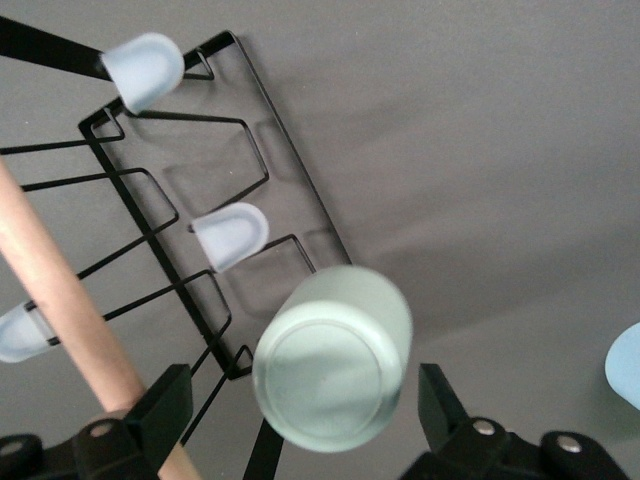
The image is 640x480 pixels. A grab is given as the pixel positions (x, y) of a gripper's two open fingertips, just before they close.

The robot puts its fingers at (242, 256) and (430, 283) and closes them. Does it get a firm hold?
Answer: No

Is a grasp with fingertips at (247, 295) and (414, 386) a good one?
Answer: Yes

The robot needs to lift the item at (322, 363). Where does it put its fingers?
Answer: [[239, 340], [420, 357]]

